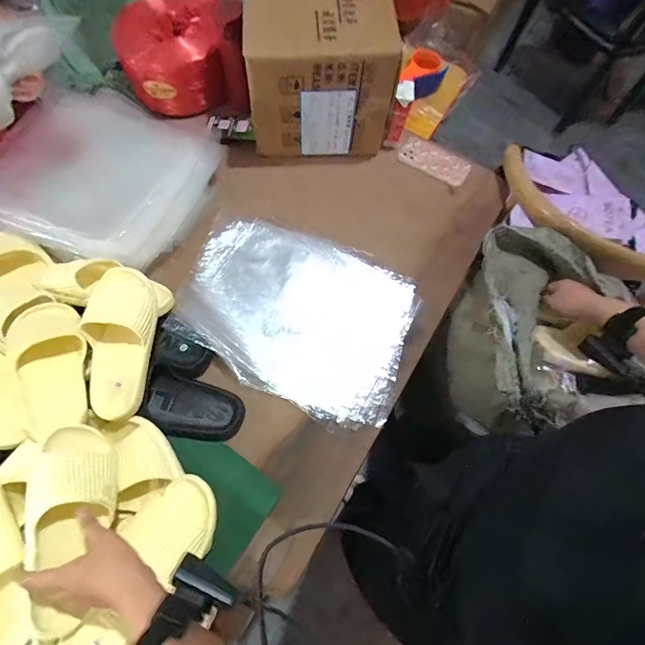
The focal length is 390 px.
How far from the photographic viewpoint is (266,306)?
0.742 meters

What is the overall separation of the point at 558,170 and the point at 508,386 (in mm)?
806

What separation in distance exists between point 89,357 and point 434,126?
2.891ft

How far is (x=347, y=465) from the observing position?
0.663m

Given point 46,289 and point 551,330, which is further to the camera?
point 551,330

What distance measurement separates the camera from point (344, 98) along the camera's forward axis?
0.727 m

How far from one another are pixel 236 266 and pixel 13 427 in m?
0.431

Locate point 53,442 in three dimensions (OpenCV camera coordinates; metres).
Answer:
(-0.350, 0.156, 0.502)

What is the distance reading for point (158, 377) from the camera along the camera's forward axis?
0.662 metres

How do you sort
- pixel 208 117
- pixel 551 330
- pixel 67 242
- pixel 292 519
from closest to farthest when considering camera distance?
pixel 292 519 < pixel 67 242 < pixel 551 330 < pixel 208 117

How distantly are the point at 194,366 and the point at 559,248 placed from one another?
27.45 inches

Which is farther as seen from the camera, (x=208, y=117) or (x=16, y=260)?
(x=208, y=117)

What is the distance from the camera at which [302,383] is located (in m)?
0.695

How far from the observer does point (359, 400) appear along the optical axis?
2.275 ft

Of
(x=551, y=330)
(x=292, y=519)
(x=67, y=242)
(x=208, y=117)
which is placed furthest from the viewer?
(x=208, y=117)

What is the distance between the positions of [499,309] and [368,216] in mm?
379

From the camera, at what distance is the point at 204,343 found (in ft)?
2.219

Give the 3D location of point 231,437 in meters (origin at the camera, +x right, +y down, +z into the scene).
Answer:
(-0.153, 0.194, 0.650)

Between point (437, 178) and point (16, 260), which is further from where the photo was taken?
point (437, 178)

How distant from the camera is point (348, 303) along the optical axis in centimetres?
75.8

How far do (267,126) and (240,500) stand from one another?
720 millimetres

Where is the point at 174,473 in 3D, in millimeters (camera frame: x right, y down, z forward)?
(-223, 228, 584)

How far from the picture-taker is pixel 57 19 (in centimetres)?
101.9
